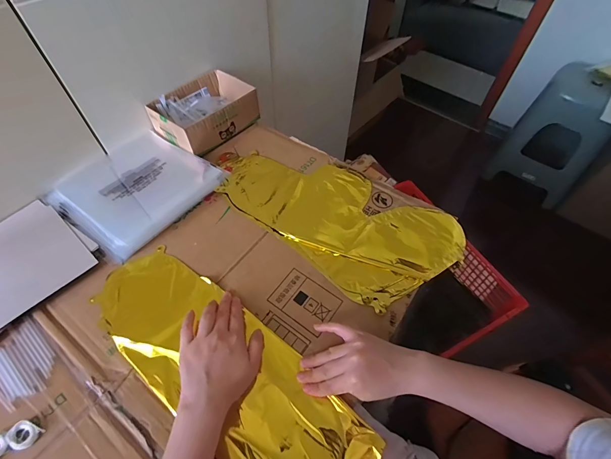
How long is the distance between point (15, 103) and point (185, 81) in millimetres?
284

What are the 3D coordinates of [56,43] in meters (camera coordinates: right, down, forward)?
(-0.406, -0.303, 0.515)

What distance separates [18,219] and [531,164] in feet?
6.516

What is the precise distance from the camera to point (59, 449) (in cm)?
35.0

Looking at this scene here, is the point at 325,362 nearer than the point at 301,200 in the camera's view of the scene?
Yes

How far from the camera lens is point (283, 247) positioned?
19.95 inches

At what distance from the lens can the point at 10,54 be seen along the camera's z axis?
490 mm

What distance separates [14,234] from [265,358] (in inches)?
17.45

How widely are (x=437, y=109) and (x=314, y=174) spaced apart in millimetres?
2120

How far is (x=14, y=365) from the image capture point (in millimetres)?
396

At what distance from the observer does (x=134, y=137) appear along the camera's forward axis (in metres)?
0.634

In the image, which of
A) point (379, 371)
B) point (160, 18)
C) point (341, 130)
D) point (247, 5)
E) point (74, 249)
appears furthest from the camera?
point (341, 130)

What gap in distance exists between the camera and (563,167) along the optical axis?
1.555 metres

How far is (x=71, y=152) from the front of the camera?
56.3 centimetres

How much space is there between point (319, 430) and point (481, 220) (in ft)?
6.448

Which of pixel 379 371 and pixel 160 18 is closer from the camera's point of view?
pixel 379 371

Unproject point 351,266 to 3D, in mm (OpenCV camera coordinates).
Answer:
(72, 57, 494)

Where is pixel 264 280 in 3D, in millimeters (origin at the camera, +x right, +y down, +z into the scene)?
(-61, 77, 475)

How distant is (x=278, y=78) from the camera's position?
5.002 ft

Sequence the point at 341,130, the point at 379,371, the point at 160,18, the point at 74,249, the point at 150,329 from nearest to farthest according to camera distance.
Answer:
1. the point at 379,371
2. the point at 150,329
3. the point at 74,249
4. the point at 160,18
5. the point at 341,130

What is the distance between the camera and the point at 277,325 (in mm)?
437

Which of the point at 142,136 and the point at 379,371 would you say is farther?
the point at 142,136

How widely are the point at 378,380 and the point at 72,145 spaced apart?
62.5 centimetres
